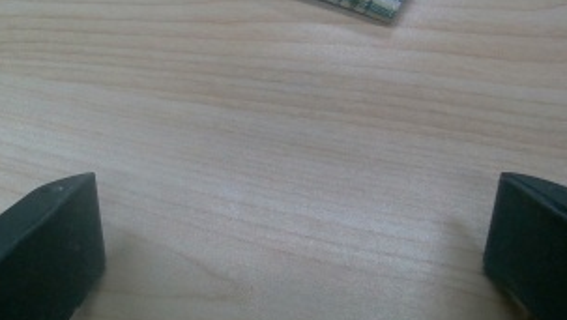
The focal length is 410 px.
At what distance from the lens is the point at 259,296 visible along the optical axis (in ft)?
0.307

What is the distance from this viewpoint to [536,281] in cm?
7.6

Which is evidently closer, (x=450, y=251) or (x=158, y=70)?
(x=450, y=251)

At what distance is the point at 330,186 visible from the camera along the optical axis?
107mm

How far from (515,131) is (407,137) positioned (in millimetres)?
31

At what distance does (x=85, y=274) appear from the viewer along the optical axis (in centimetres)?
7.6

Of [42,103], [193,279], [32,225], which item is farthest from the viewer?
[42,103]

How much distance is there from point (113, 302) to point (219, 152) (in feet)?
0.149

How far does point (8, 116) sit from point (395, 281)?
0.114 meters

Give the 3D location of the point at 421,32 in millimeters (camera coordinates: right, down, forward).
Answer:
(45, -41, 134)

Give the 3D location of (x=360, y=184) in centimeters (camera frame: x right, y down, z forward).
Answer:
(2.0, 0.6, 10.8)

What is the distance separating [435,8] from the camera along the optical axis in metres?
0.139

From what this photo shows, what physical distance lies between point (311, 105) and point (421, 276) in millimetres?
54

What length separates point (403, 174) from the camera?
4.32 inches

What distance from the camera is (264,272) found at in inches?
3.79

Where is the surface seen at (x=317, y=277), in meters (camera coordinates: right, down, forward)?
(0.008, 0.028, 0.096)

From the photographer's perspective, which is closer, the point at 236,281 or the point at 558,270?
the point at 558,270

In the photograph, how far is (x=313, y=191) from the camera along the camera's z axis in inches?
4.19

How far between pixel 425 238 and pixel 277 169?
0.041 m

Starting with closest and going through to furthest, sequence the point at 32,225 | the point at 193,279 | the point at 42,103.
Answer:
1. the point at 32,225
2. the point at 193,279
3. the point at 42,103

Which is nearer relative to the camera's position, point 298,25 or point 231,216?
point 231,216

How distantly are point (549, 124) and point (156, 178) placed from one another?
11.1 cm

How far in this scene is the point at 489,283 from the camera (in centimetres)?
9.8
